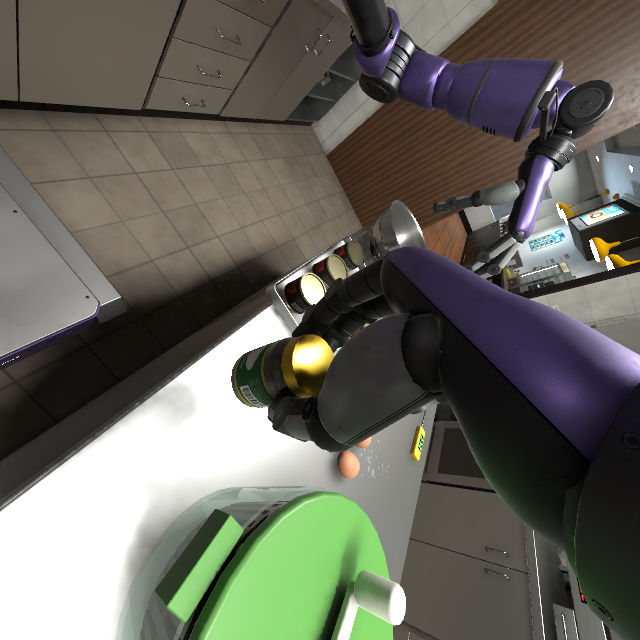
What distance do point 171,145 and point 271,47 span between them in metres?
0.722

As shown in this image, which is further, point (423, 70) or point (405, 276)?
point (423, 70)

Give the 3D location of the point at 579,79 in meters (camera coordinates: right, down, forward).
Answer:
(1.668, -1.546, 1.701)

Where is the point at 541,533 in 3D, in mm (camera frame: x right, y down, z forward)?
(72, 70, 87)

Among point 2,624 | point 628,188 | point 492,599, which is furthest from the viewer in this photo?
point 628,188

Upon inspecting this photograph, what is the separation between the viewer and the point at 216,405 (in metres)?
0.389

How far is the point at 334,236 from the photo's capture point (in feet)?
7.931

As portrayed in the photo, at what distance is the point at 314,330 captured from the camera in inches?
11.83

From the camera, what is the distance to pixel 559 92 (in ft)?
1.782

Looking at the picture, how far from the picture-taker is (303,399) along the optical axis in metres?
0.205

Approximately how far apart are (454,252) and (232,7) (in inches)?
232.23

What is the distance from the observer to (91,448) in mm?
282

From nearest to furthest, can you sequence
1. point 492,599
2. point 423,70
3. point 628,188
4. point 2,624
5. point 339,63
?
point 2,624
point 423,70
point 492,599
point 339,63
point 628,188

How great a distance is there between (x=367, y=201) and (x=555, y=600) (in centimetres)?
310.8

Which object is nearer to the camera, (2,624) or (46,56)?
(2,624)

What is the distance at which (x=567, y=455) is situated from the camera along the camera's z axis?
0.226ft

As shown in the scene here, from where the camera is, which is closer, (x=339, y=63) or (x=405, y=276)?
(x=405, y=276)

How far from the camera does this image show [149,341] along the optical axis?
3.692 feet

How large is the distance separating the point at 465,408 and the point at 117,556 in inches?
15.15

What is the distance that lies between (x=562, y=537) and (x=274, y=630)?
0.782 feet

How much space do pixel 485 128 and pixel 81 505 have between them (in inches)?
38.93

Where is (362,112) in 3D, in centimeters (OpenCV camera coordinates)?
(38.2, -186.7, 238.0)

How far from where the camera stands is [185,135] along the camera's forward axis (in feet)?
5.003
